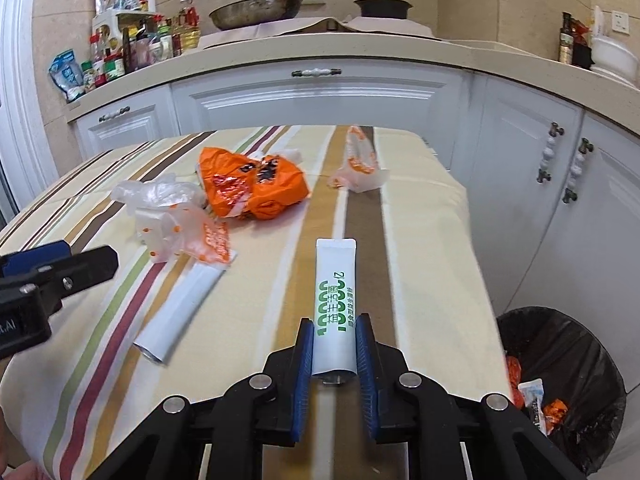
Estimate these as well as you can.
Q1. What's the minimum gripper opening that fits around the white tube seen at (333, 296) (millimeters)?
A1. 19 millimeters

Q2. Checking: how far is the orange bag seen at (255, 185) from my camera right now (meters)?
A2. 0.197 meters

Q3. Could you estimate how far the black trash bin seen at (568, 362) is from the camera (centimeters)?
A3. 31.4 centimeters

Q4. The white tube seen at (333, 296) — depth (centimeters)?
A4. 13.3 centimeters

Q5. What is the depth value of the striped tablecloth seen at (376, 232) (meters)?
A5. 0.204 meters

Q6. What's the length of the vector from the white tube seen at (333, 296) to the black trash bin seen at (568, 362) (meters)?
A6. 0.437 meters

